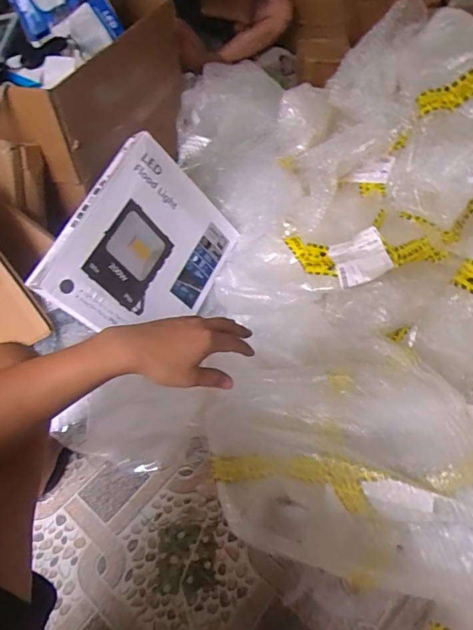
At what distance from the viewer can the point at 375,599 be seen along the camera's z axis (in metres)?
0.712

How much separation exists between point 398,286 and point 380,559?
427 mm

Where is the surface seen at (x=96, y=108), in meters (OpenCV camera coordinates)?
(-0.300, -0.445, 0.992)

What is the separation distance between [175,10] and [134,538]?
1.589 m

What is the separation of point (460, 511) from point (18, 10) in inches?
48.68

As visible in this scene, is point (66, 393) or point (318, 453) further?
point (318, 453)

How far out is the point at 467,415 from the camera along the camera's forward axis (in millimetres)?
735

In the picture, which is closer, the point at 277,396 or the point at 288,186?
the point at 277,396

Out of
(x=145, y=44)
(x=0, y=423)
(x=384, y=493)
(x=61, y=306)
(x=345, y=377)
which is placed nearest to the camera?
(x=0, y=423)

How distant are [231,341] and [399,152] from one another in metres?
0.523

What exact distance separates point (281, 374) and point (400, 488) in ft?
0.857

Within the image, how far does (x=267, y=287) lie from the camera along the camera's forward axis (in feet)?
2.876

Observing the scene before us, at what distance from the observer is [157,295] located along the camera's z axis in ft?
3.083

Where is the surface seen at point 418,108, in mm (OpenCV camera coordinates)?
(308, -351, 783)

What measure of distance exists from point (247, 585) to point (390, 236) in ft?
2.138

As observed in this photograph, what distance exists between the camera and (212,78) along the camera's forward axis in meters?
1.271

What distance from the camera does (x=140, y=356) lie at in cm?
44.9

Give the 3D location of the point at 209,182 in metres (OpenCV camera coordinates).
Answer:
(-0.060, -0.296, 1.033)

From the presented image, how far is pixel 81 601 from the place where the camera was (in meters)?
0.750

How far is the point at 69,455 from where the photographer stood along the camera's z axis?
880 millimetres

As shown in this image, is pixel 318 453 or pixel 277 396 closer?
pixel 318 453

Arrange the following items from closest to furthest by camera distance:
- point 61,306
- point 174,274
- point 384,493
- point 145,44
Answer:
point 384,493
point 61,306
point 174,274
point 145,44

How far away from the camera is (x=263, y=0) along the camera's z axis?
1.681 meters
